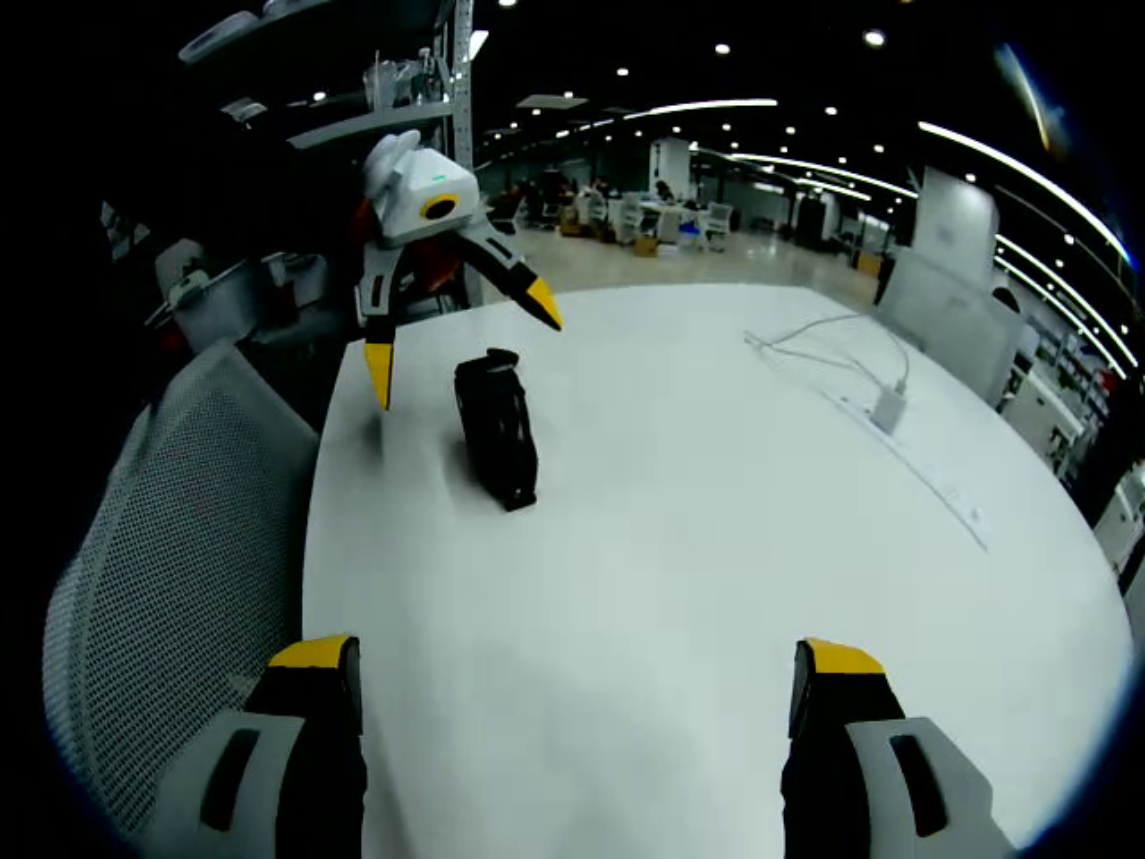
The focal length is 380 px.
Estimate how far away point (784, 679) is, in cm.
16.7
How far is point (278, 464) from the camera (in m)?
0.284
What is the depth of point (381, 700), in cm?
15.8
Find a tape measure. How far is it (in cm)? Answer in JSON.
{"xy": [496, 426], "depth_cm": 25.4}
